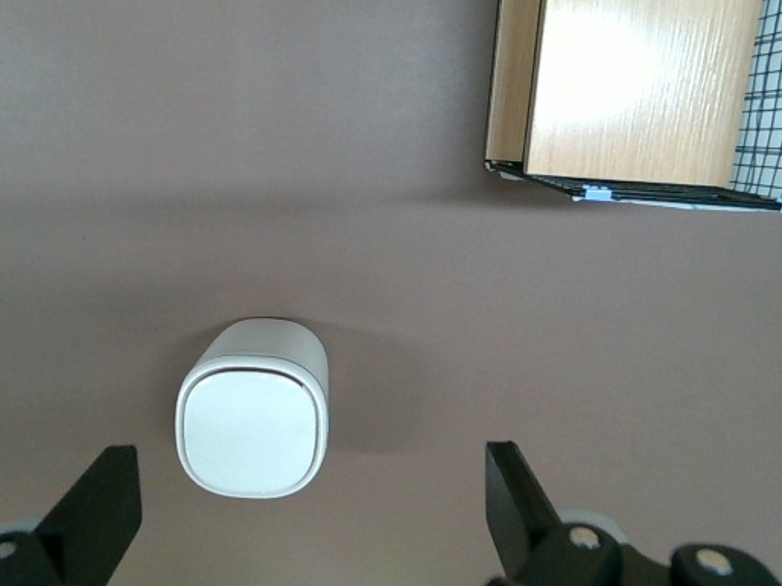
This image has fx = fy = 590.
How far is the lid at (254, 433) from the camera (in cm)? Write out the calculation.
Actual size ≈ 11.9 cm
Opposite edges: (183, 433), (318, 433)
Size in pixels = 318 - 183 = 135 px
Distance = focal length × actual size / size in pixels = 590 × 11.9 / 135 = 52.0 cm
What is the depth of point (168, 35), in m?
0.568
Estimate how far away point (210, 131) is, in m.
0.585
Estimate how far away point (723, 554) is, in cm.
10.3
